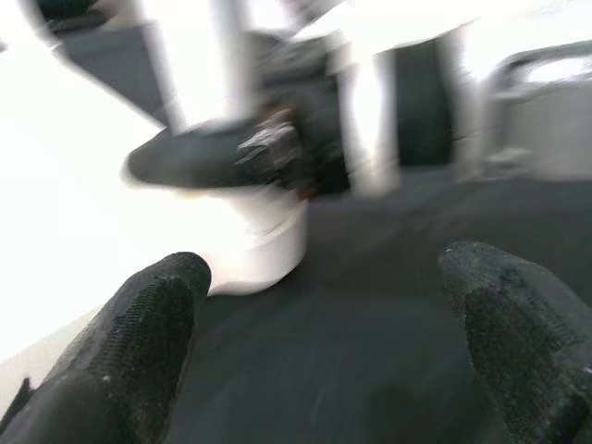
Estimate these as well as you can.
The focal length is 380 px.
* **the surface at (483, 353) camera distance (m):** 0.081
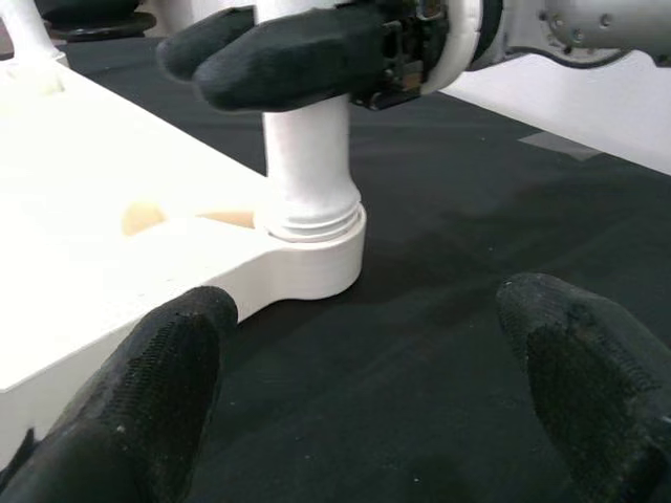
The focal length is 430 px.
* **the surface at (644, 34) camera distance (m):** 0.189
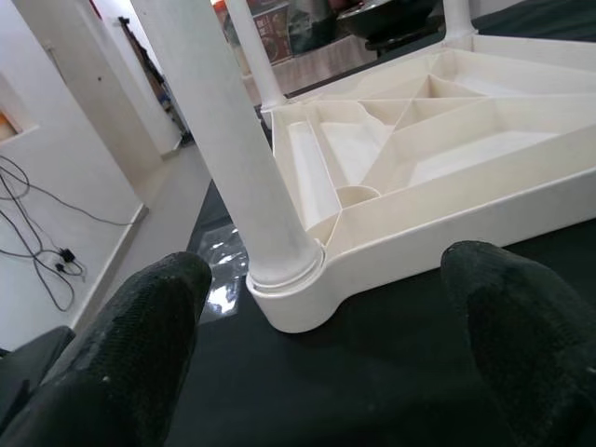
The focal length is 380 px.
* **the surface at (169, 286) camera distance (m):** 0.081
